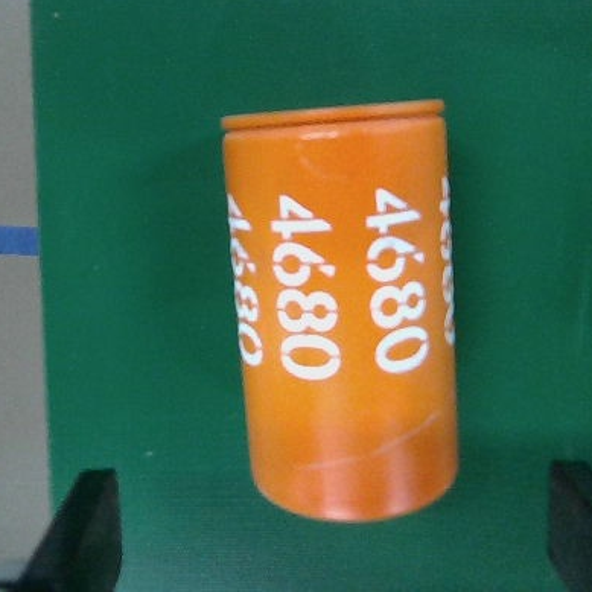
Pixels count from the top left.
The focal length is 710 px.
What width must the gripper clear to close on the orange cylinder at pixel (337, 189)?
Close to 4.5 cm.
